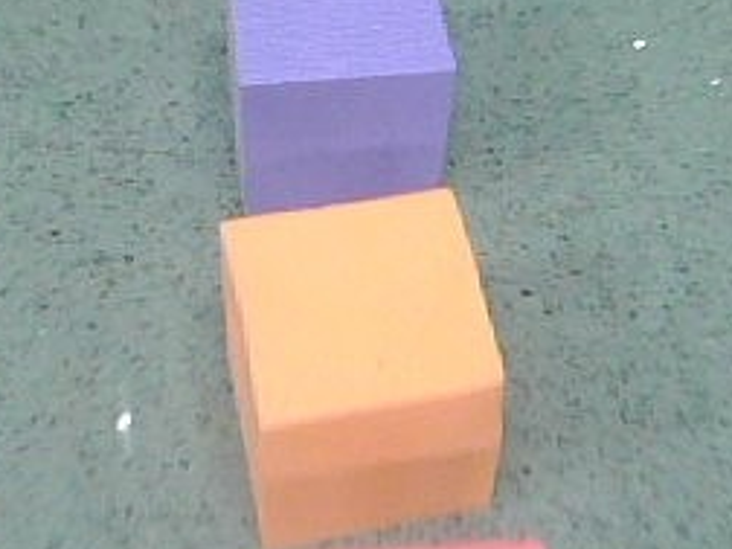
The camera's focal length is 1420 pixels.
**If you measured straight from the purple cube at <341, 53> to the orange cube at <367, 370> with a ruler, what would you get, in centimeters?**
Roughly 10 centimeters.

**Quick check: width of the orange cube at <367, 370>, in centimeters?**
Around 6 centimeters across.

